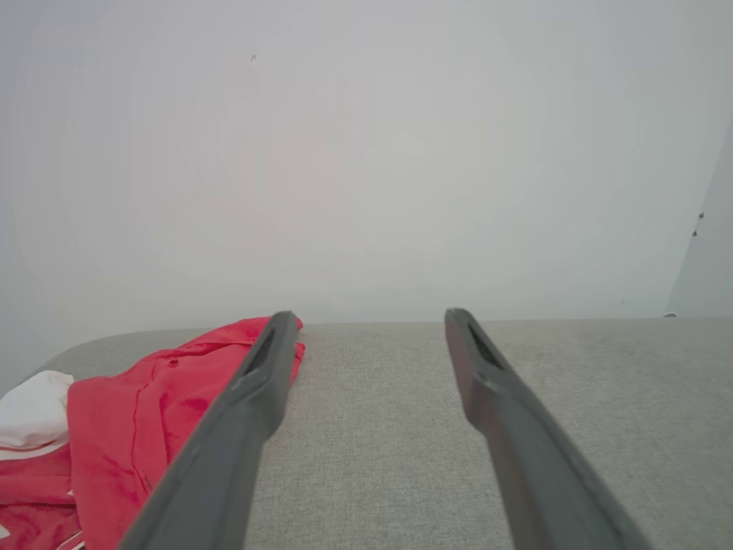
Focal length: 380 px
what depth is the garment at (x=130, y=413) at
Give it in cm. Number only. 26.2
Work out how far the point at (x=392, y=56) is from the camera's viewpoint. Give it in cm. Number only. 51.3
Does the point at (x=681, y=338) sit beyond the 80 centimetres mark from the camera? no
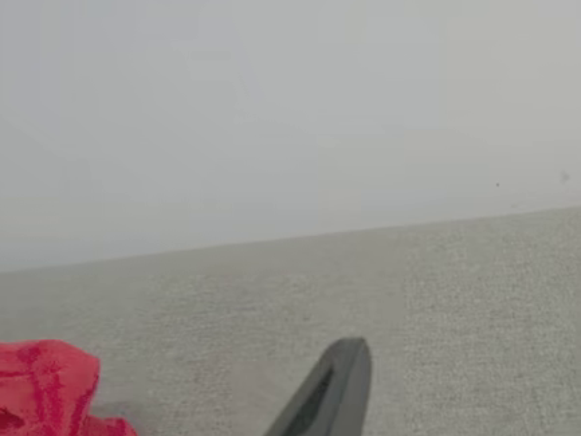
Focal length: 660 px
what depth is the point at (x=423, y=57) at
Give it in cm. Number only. 57.8
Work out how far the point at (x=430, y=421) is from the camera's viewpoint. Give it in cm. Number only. 27.9
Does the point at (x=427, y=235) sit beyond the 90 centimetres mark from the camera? no
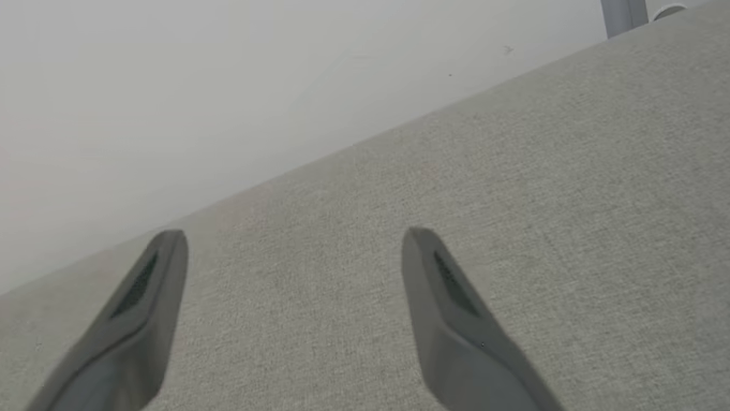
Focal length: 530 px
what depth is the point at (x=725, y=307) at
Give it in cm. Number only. 23.6
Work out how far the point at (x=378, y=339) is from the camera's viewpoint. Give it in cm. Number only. 28.6
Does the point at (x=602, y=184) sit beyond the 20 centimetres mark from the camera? yes
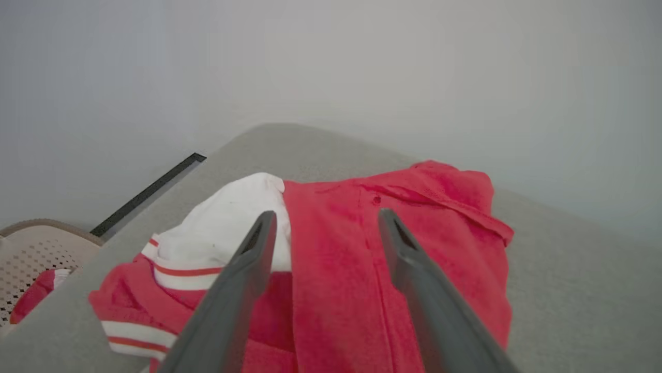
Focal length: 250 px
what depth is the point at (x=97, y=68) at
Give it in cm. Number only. 41.4
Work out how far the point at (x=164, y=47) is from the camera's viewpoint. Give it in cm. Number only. 49.7
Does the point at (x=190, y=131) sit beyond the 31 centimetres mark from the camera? yes
